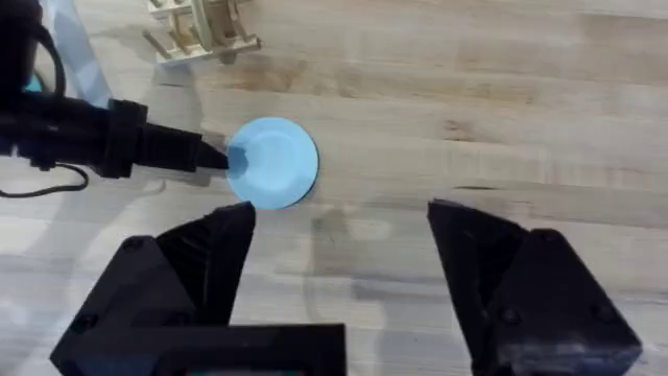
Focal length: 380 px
Which one is closer to the lens, the wooden dish rack seen at (204, 25) or the point at (243, 126), in this image?
Answer: wooden dish rack seen at (204, 25)
Estimate, in the real 3D scene, the distance from the point at (365, 356) to the pale blue plate seen at (273, 162). Measure in metres. Digits only.
Answer: 0.259
More than 1 m between the camera and the point at (636, 310)? (Y/N)
Answer: N
The pale blue plate seen at (273, 162) closer than 0.2 m to the lens? (Y/N)
Answer: N
Give me the range from the camera to the point at (388, 85). Measure in metres. Digits only.
Answer: 0.487
I want to know how far the point at (365, 356) is from the camera. Measure in metres. Digits only.
Answer: 0.454
How far is the point at (17, 235) from where the picture was taken in metres? Digits only.
Answer: 0.467
What depth does the camera see the point at (401, 91) at in metres? Digits only.
Answer: 0.486
